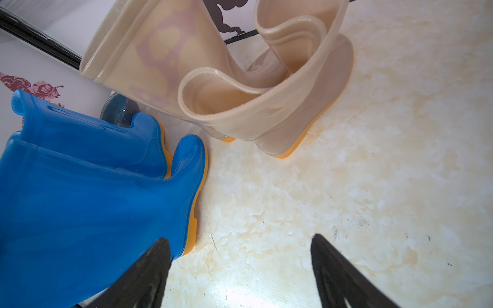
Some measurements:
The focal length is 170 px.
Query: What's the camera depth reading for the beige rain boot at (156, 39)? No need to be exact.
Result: 21 cm
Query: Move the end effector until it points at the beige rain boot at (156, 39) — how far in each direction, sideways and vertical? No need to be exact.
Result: left by 10 cm, up by 10 cm
